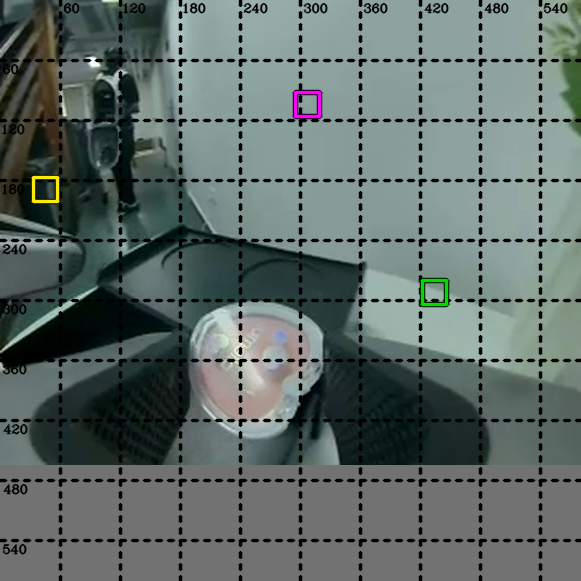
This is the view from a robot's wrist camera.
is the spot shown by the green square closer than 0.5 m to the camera yes
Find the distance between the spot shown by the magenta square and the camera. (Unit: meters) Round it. 0.65 m
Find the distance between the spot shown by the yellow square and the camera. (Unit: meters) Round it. 1.58 m
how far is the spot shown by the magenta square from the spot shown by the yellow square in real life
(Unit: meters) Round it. 2.07 m
